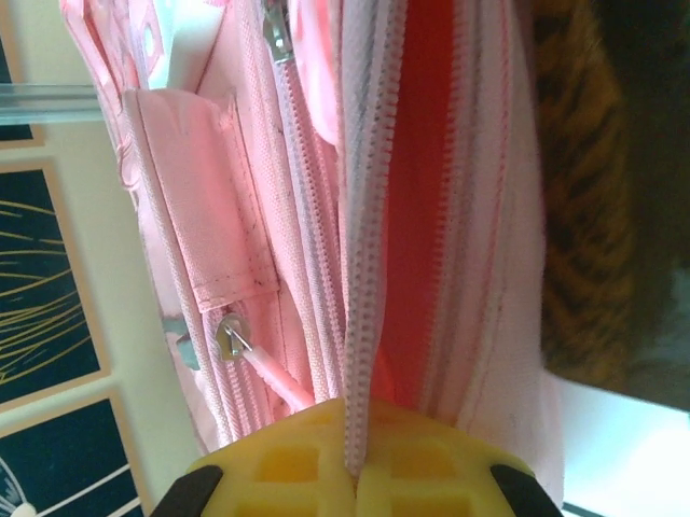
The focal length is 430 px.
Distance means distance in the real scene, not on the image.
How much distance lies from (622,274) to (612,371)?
0.02 metres

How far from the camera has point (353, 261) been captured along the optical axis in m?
0.07

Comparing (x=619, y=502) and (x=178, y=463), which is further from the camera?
(x=178, y=463)

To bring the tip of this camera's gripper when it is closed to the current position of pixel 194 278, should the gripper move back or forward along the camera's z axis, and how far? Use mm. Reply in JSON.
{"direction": "forward", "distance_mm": 71}

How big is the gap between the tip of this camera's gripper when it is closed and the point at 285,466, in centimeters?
2.6

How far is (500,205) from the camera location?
0.271 ft

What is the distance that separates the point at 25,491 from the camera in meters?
0.57

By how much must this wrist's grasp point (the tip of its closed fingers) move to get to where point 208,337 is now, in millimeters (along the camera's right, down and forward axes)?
(-56, -5, 77)

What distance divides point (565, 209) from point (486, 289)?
29 millimetres

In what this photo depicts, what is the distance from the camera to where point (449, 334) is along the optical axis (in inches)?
3.44

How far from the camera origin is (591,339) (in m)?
0.09

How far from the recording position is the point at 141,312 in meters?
0.65

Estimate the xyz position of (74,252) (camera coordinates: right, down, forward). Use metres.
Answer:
(-0.397, -0.015, 0.622)

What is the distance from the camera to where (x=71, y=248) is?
2.035 ft

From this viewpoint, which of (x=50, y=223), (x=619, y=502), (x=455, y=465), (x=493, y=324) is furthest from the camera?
(x=50, y=223)

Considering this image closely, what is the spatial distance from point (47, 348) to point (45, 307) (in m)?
0.06

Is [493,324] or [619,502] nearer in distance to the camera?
[493,324]

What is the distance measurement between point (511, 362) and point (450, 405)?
1.7 cm

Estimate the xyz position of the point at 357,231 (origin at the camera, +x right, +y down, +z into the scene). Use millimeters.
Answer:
(2, -5, 69)

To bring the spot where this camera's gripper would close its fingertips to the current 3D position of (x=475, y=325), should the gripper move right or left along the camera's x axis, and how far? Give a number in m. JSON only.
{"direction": "right", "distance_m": 0.025}

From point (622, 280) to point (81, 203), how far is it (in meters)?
0.71

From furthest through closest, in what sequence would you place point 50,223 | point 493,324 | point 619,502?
point 50,223 → point 619,502 → point 493,324

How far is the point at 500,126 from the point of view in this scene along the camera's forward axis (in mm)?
80

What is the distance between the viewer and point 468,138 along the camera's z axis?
0.264ft

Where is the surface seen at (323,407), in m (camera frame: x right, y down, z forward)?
(-0.004, 0.028, 0.083)

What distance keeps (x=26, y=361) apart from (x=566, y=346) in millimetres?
696

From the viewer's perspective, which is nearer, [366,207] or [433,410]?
[366,207]
